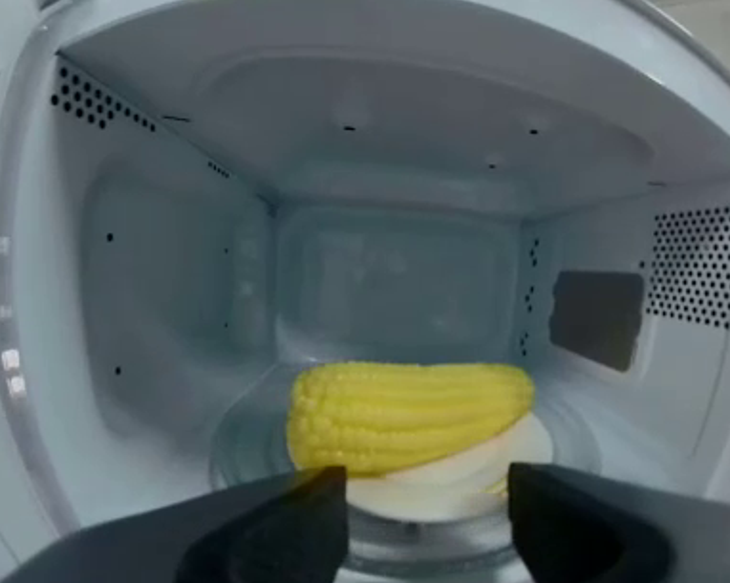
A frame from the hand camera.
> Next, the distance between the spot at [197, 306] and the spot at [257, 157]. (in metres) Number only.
0.111
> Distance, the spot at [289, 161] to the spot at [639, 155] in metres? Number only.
0.211
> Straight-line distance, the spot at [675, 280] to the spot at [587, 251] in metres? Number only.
0.090
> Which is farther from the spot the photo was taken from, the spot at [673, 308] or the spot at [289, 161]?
spot at [289, 161]
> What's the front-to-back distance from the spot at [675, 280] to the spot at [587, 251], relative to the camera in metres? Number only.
0.086
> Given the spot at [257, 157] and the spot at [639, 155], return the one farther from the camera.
spot at [257, 157]
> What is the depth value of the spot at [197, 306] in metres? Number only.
0.202
